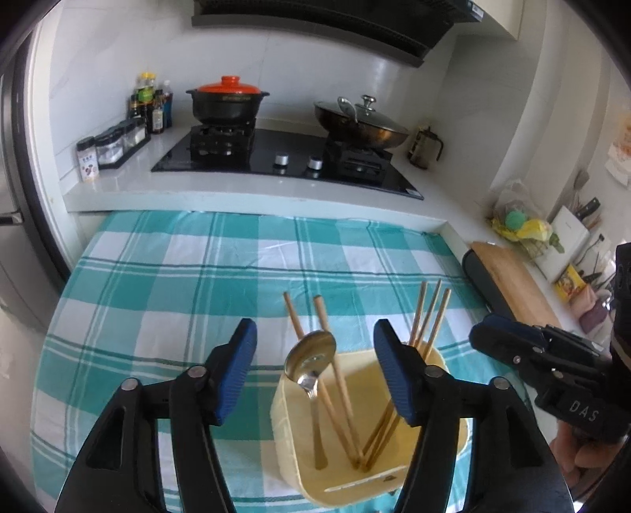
(1) Given 800 mm, is the spot at (237, 212) nearer the camera than that? Yes or no?
Solution: Yes
(2) How distant is the spot at (125, 294) from the spot at (463, 94), in mm?
Solution: 1228
(3) Which of these is closer to the viewer: the spot at (361, 181) or the spot at (119, 328)?
Solution: spot at (119, 328)
(4) Estimate the camera's range to the spot at (274, 230). (Unit: mm)
Solution: 482
